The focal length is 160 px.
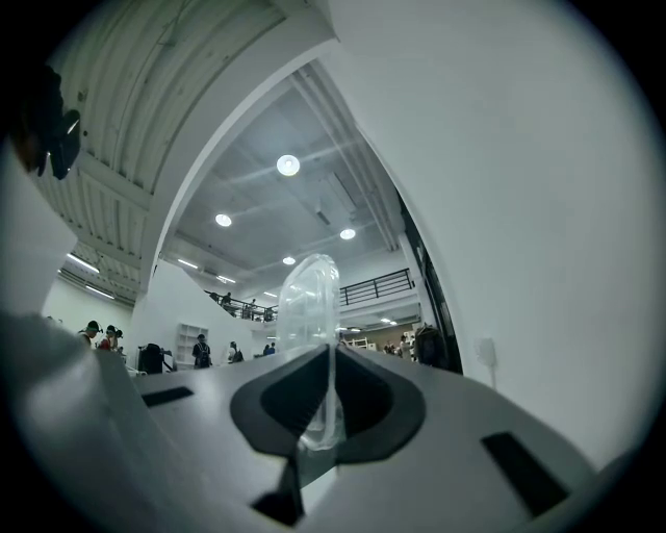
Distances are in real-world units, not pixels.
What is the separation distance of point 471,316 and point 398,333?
19.726ft

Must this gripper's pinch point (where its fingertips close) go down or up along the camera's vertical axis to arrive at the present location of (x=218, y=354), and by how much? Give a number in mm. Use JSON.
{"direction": "down", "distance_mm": 2619}

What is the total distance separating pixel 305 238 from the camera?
18.043 ft

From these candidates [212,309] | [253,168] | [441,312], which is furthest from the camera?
[212,309]

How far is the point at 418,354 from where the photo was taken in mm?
2873

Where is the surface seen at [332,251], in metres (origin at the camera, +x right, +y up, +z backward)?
(-0.074, 0.634, -6.147)

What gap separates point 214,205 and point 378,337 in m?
7.49

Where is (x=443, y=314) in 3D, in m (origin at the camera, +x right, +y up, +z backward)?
(1.868, -0.811, -2.288)

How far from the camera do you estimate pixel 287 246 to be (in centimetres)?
571.5

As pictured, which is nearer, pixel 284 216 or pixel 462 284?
pixel 462 284

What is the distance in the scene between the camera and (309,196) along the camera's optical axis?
4182mm

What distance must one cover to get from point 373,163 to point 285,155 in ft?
6.23

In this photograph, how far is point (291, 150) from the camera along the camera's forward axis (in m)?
3.13

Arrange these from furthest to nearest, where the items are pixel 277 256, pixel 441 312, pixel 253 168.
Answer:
pixel 277 256 > pixel 253 168 > pixel 441 312

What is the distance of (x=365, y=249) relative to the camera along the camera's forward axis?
6208 mm

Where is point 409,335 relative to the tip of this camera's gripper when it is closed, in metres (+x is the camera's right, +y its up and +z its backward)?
(2.883, -2.566, -5.261)

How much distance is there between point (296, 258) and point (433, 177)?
6.15m

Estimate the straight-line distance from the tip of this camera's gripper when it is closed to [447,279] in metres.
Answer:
0.88

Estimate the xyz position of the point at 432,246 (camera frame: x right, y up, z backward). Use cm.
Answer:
(59.7, 12.9, -85.5)

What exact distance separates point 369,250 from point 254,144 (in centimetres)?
524.0

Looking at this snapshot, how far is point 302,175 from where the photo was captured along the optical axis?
3669 mm

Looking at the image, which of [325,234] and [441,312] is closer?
[441,312]

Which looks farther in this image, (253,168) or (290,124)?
(253,168)

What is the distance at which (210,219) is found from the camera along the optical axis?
14.135 ft

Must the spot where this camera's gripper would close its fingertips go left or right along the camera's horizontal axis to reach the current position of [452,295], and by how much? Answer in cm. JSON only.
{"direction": "right", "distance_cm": 61.9}

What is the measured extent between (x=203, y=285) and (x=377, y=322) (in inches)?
300.38

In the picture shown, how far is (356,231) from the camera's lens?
17.737 feet
